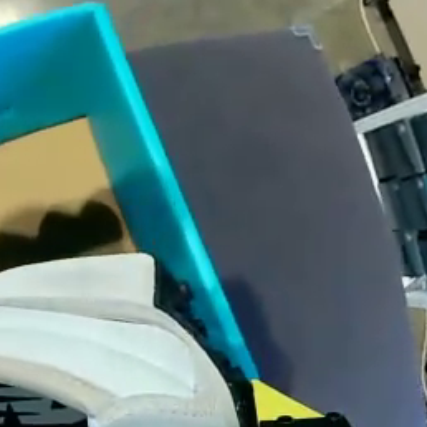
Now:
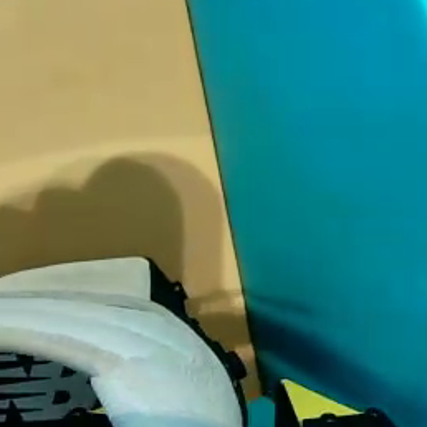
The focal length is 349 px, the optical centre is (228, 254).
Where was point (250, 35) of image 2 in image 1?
[133, 197]
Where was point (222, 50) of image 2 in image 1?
[123, 193]
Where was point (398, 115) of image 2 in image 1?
[186, 265]
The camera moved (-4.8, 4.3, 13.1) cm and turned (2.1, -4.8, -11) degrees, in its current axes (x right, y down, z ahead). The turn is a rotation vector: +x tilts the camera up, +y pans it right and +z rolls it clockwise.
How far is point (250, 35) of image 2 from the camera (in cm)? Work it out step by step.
Match in image 1: (133, 197)
Lens distortion: too large to triangulate
Estimated depth ~ 11.7 cm
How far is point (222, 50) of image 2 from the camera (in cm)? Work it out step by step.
Match in image 1: (123, 193)
Lens distortion: too large to triangulate
Estimated depth ~ 14.2 cm
